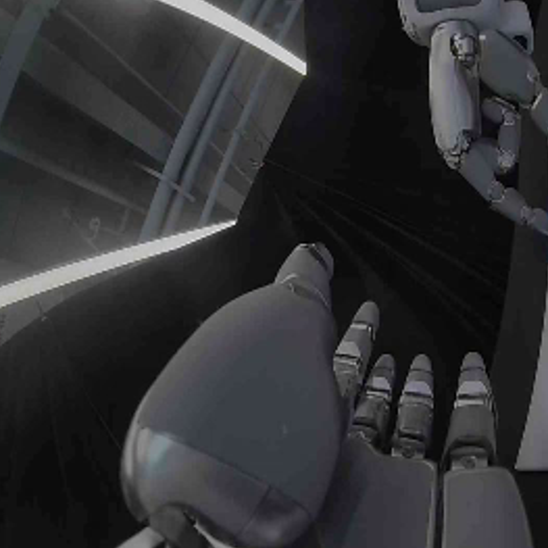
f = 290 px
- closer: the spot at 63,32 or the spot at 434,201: The spot at 434,201.
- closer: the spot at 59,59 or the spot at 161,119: The spot at 59,59.
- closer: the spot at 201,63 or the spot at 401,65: The spot at 401,65.
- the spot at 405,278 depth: 1.1 meters.
